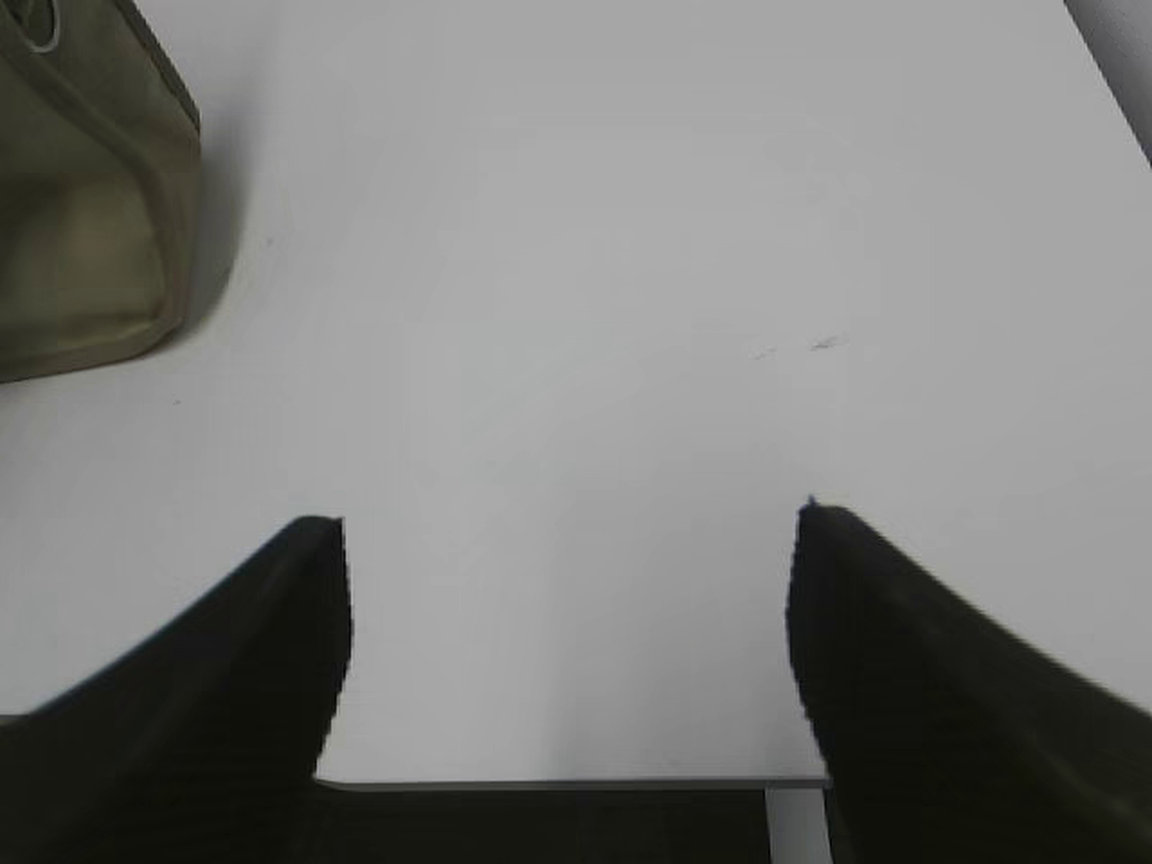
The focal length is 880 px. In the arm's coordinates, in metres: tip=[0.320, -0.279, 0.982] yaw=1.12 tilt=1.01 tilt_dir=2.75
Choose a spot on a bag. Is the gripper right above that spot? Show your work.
Bag: pixel (98, 112)
Spot straight below the gripper: (622, 824)
Offset right in the picture ≈ -0.191 m
Offset up in the picture ≈ 0.243 m
Picture right, in the arm's axes = (cos(yaw), sin(yaw)) = (cos(1.12), sin(1.12)) = (0.436, 0.900)
Picture up, in the arm's axes = (-sin(yaw), cos(yaw)) = (-0.900, 0.436)
Move = offset right × picture right + offset up × picture up = -0.191 × (0.436, 0.900) + 0.243 × (-0.900, 0.436) = (-0.302, -0.066) m
Target = tip + move = (0.320, -0.279) + (-0.302, -0.066) = (0.018, -0.345) m
Distance to move = √((-0.302)² + (-0.066)²) = 0.309 m
Lined up (within 0.02 m)? 0.309 ≥ 0.02, so no
